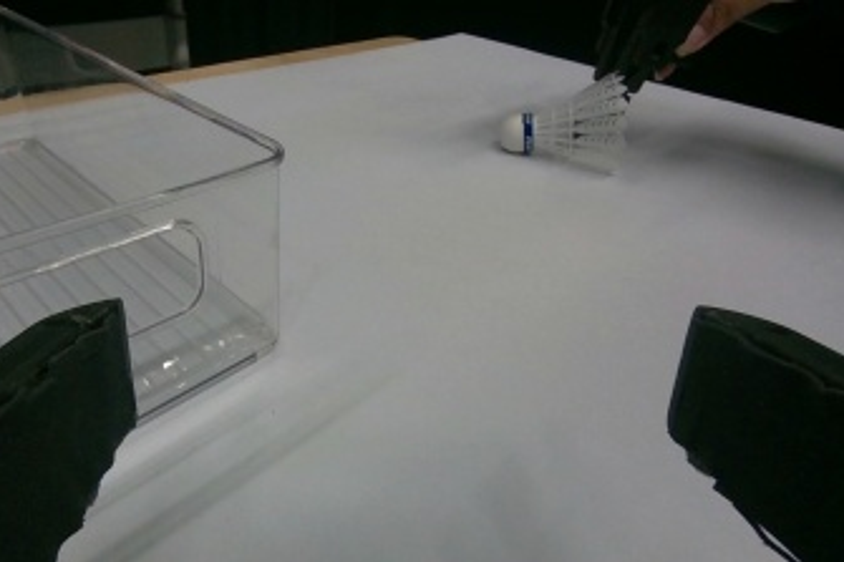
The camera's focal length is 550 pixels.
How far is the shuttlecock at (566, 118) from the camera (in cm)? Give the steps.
Real size ≈ 6.6 cm
Endpoints: (520, 113), (622, 126)
Size in the image = √((622 - 520)² + (126 - 113)²) = 103 px
Distance from the camera = focal length · real size / size in the image = 550 · 6.6 / 103 = 35.2 cm
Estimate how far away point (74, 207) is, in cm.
28.0
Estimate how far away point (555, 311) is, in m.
0.245
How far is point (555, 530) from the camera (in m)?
0.161
